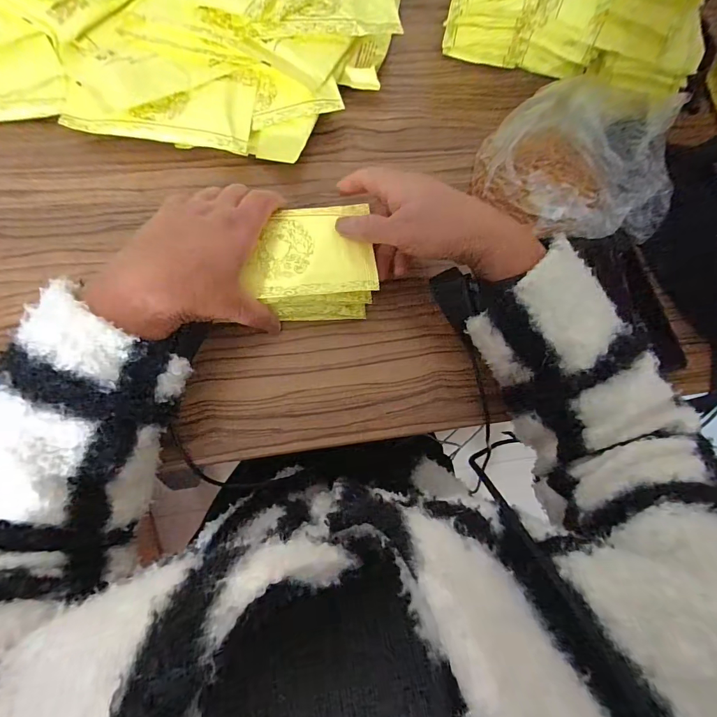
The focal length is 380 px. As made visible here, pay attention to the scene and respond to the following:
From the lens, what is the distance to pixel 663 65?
15.69 inches

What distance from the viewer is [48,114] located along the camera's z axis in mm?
374

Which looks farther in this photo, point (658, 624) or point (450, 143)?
point (450, 143)

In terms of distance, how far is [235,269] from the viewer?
28.2cm

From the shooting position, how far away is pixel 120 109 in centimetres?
36.9

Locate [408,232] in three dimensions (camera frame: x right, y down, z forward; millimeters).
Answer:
(40, -100, 304)

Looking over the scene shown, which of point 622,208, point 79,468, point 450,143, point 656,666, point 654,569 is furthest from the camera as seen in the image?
point 450,143

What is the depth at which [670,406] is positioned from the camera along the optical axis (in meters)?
0.291

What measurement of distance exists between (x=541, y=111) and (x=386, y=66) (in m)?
0.186

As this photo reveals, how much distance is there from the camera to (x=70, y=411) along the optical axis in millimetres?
225

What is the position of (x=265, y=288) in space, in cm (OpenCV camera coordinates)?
(-7.8, -5.8, 32.1)

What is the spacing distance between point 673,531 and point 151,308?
337 millimetres

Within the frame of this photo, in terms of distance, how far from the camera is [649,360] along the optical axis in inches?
11.55

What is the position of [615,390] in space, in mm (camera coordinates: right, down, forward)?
(191, 24, 285)

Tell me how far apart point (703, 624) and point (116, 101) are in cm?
54.8

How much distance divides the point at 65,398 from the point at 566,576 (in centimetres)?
28.4

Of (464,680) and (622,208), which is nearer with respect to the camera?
(464,680)

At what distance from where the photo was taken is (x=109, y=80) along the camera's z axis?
14.64 inches

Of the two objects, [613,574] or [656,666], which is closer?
[656,666]

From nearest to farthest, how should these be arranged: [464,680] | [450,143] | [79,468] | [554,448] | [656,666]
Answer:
[464,680] → [656,666] → [79,468] → [554,448] → [450,143]

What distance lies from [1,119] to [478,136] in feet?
1.588

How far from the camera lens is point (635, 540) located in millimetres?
224

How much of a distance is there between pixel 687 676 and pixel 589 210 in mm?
353
